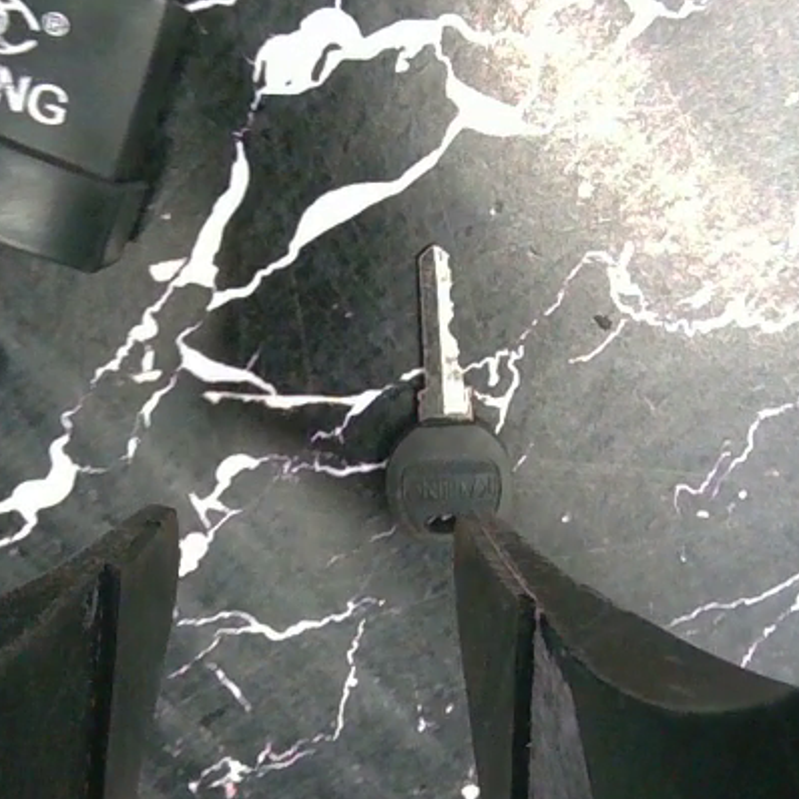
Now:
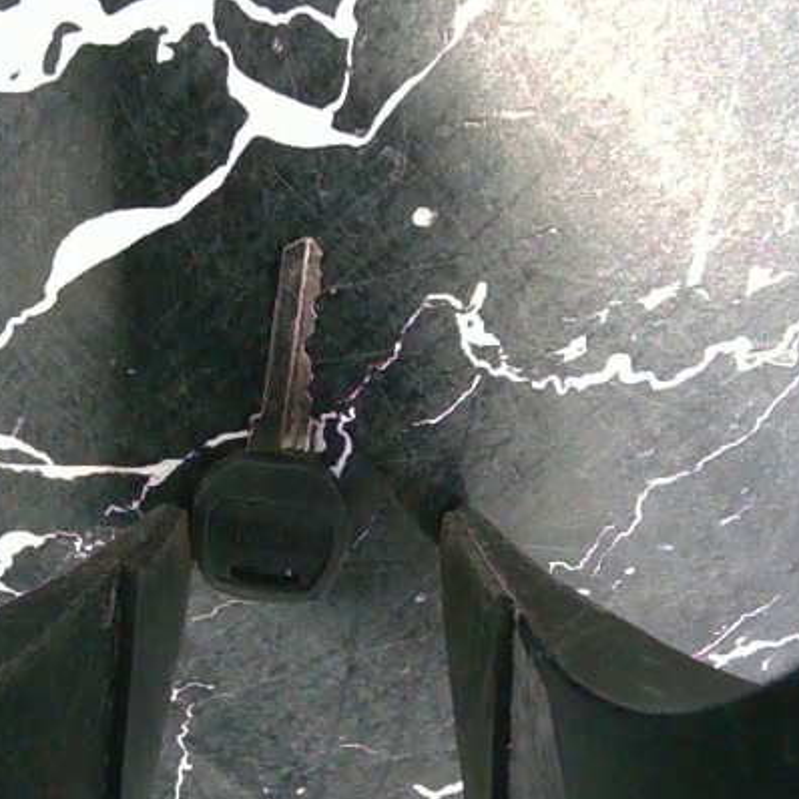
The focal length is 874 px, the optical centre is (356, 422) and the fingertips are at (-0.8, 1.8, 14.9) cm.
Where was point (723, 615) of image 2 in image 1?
out of view
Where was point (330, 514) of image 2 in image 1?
[487, 457]
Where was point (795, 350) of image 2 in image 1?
out of view
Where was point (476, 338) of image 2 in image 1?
[623, 288]
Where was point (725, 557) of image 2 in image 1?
out of view
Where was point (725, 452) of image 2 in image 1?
out of view
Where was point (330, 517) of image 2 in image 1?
[487, 459]
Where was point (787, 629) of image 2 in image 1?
out of view
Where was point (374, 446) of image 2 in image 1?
[537, 380]
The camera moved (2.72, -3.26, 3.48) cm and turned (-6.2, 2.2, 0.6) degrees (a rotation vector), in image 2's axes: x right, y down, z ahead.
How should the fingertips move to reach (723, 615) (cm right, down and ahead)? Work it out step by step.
Same point in image 1: out of view, so can't triangulate
Estimated depth ≈ 16.1 cm
Right of the camera = (x - centre x) × depth / focal length = (723 - 356) × 16.1 / 874 = 6.8 cm
Down from the camera = (y - centre y) × depth / focal length = (615 - 422) × 16.1 / 874 = 3.6 cm
From the fingertips = (right, down, depth) - fingertips = (6.8, 3.6, 16.1) - (-0.8, 1.8, 14.9) = (7.6, 1.8, 1.2) cm
Between the fingers? no
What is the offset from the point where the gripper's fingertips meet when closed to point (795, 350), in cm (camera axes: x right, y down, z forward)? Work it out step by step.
Same point in image 1: out of view, so can't triangulate
Estimated depth ≈ 13.5 cm
Right of the camera = (x - centre x) × depth / focal length = (795 - 356) × 13.5 / 874 = 6.8 cm
Down from the camera = (y - centre y) × depth / focal length = (350 - 422) × 13.5 / 874 = -1.1 cm
From the fingertips = (right, down, depth) - fingertips = (6.8, -1.1, 13.5) - (-0.8, 1.8, 14.9) = (7.6, -2.9, -1.4) cm
Between the fingers? no
